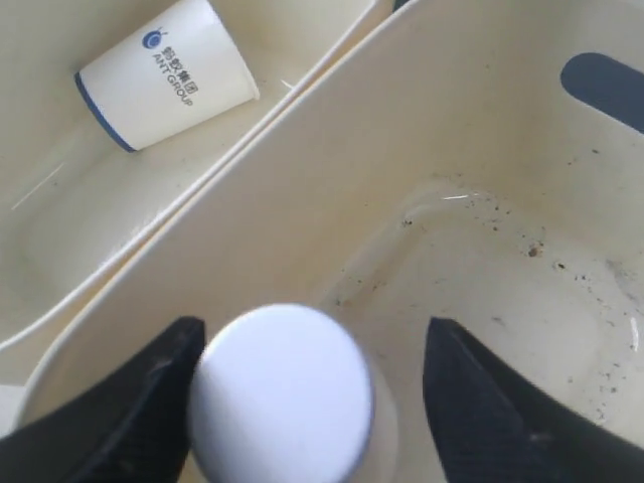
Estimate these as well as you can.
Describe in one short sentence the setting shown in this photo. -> The view looks down into two cream-coloured plastic bins side by side, with dark specks on the bottom of one.
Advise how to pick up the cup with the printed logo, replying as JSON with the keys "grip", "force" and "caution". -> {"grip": "close the fingers around opposite sides of the cup", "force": "light", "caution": "avoid squeezing hard, as the wall may crumple"}
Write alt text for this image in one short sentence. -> A gripper's dark fingers reach toward a round white-topped object in a cream bin, with a printed cup lying in the bin next to it.
How far back from the lens is pixel (92,153) in inches? -> 12.3 inches
What depth would a depth sensor at the camera report for the point at (166,73) in inches? -> 10.7 inches
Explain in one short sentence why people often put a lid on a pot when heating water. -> A lid traps heat and steam, so the water boils sooner and uses less energy.
